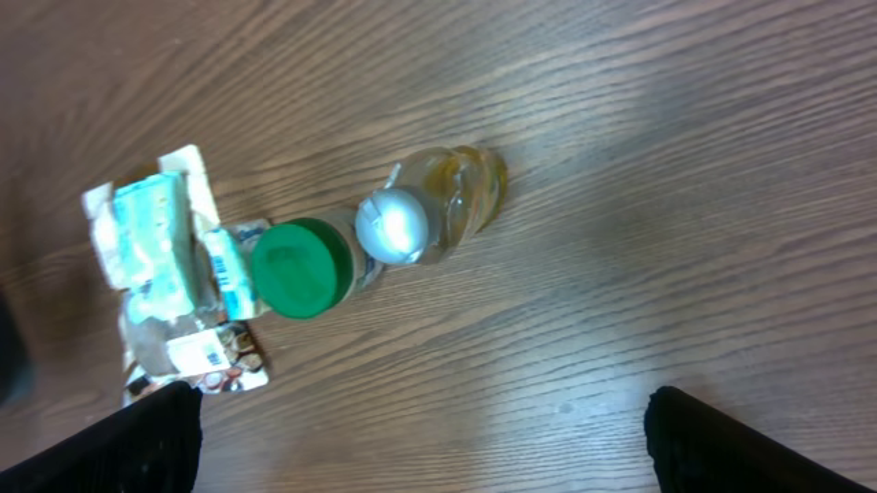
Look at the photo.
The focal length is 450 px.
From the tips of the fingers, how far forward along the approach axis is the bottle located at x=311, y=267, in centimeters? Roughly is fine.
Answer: 18
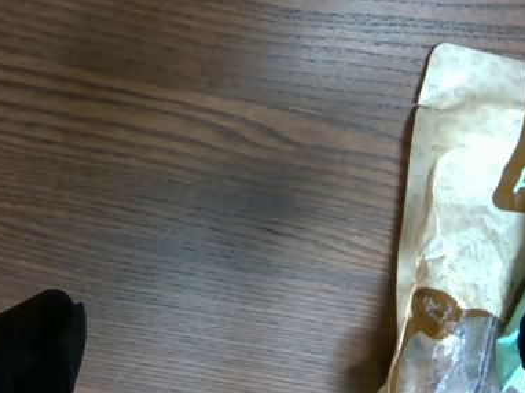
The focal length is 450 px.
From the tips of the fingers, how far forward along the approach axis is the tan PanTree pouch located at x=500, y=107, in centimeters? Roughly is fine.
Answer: 11
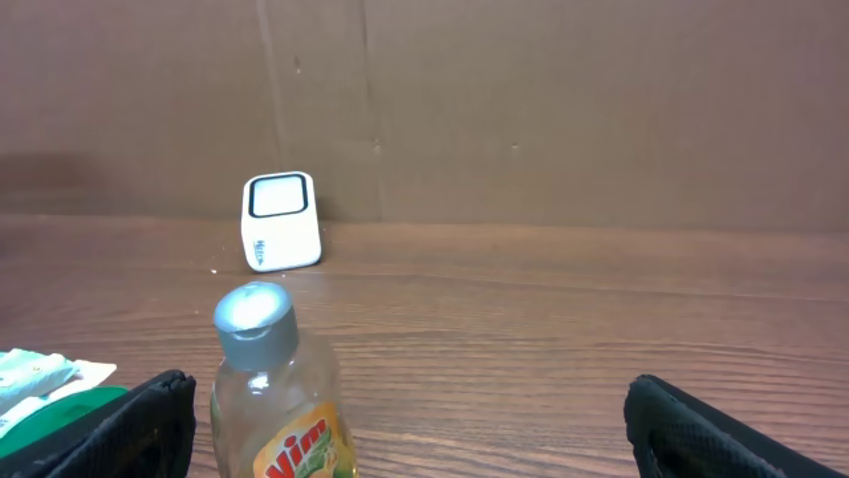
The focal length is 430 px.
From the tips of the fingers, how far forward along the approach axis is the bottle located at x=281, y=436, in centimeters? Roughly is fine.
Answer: 6
